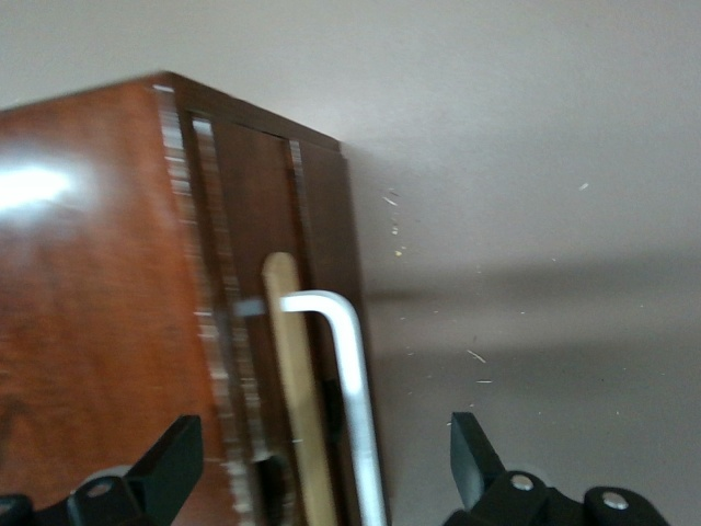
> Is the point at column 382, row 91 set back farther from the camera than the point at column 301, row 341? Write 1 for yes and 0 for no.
1
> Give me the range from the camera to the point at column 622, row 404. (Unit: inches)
12.6
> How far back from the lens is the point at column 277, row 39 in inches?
13.3
